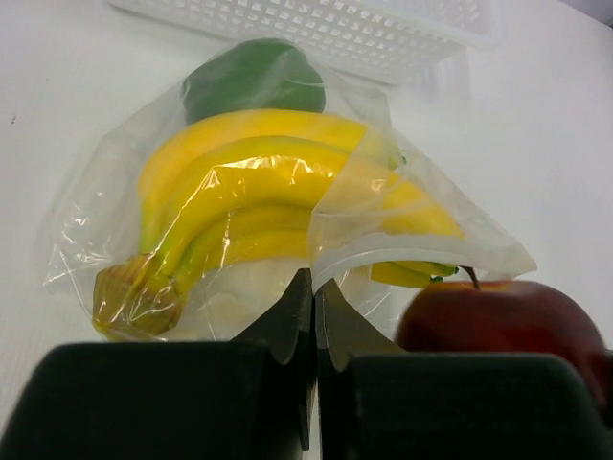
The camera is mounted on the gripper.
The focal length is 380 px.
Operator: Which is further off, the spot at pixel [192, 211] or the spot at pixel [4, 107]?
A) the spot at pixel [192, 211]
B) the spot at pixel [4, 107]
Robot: B)
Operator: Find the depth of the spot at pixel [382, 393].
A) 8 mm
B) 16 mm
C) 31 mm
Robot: C)
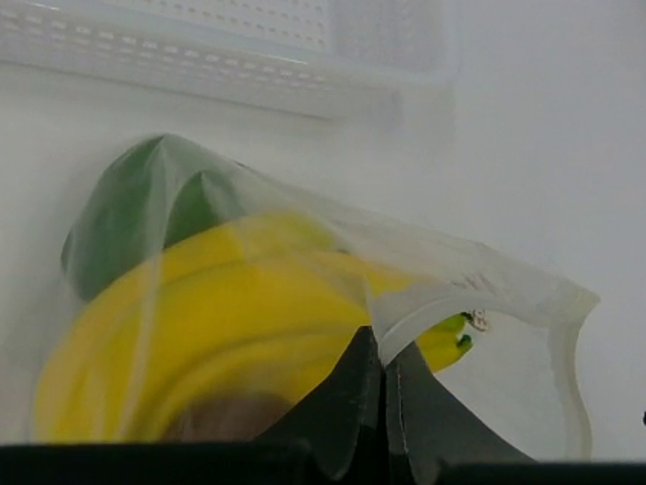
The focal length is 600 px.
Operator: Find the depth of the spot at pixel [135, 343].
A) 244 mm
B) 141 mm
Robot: A)
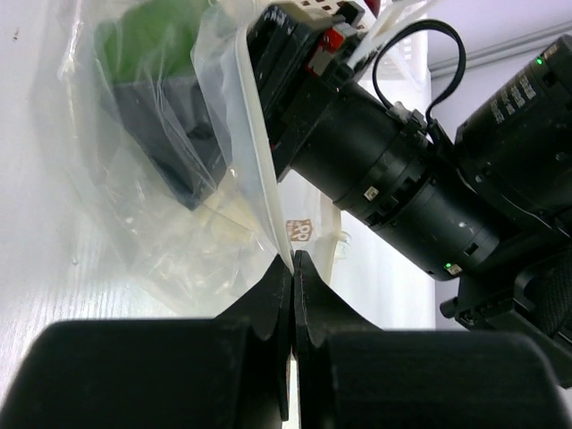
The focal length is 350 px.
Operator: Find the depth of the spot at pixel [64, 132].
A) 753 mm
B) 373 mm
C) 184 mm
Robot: C)
